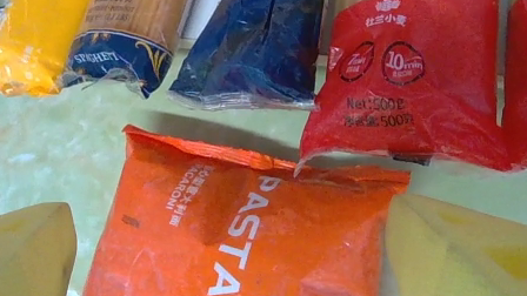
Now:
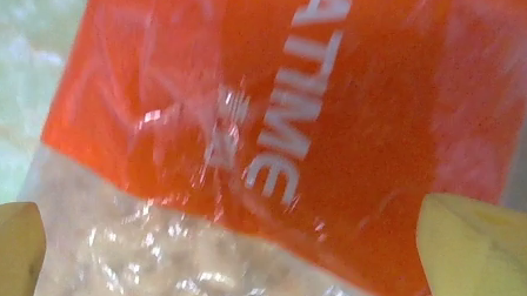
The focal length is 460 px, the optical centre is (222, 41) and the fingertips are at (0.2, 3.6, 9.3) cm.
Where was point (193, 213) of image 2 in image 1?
out of view
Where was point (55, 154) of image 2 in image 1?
out of view
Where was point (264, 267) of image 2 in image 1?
out of view
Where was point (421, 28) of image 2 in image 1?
out of view
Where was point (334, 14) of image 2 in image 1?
[231, 289]
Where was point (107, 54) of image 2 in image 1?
out of view
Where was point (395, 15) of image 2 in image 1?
[267, 291]
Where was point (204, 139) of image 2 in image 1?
out of view
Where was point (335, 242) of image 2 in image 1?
out of view
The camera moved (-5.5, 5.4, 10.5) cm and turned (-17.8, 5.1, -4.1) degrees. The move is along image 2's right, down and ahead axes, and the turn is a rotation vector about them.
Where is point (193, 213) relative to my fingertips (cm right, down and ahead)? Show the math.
Same point in image 1: out of view, so can't triangulate
Estimated depth: about 14.7 cm
Right of the camera = (x - centre x) * depth / focal length = (193 - 222) * 14.7 / 460 = -0.9 cm
Down from the camera = (y - centre y) * depth / focal length = (213 - 41) * 14.7 / 460 = 5.5 cm
Offset = (right, down, depth) - fingertips = (-0.9, 5.5, 14.7) - (0.2, 3.6, 9.3) = (-1.1, 1.9, 5.4) cm
Between the fingers? no
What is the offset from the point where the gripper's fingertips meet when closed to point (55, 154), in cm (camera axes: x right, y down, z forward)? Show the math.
Same point in image 1: out of view, so can't triangulate
Estimated depth: about 18.5 cm
Right of the camera = (x - centre x) * depth / focal length = (55 - 222) * 18.5 / 460 = -6.7 cm
Down from the camera = (y - centre y) * depth / focal length = (154 - 41) * 18.5 / 460 = 4.5 cm
Offset = (right, down, depth) - fingertips = (-6.7, 4.5, 18.5) - (0.2, 3.6, 9.3) = (-6.9, 0.9, 9.2) cm
Between the fingers? no
